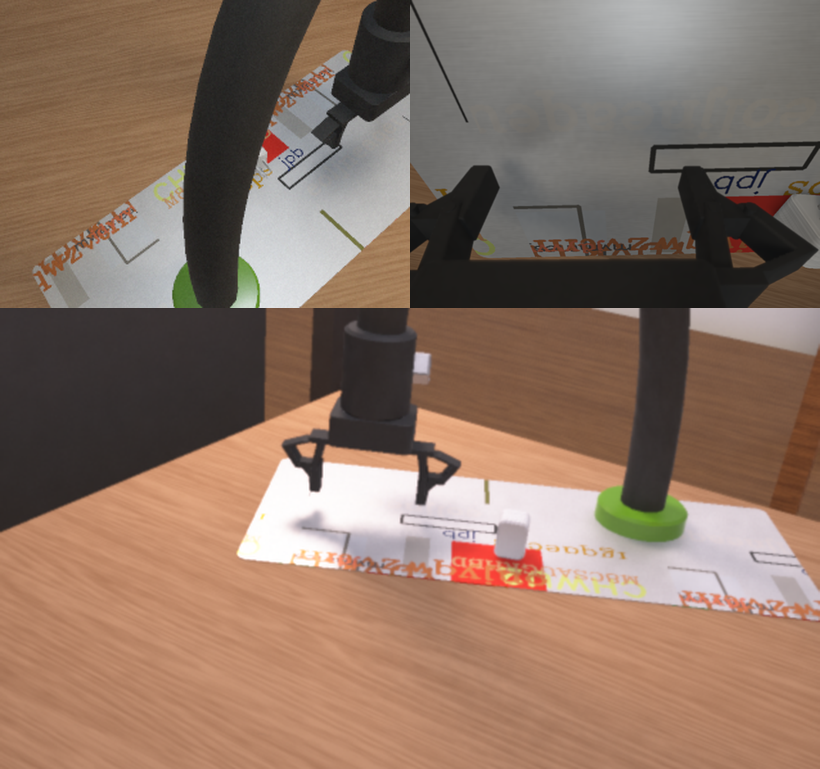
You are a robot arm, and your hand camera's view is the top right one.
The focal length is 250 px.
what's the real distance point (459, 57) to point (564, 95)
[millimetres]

Around 45 mm.

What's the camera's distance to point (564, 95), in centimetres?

Around 11.5 cm.

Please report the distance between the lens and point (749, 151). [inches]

Around 5.5 in.

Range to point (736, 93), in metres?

Around 0.116 m.

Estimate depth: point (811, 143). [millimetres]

Around 136 mm.

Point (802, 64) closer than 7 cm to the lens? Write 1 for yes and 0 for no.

0

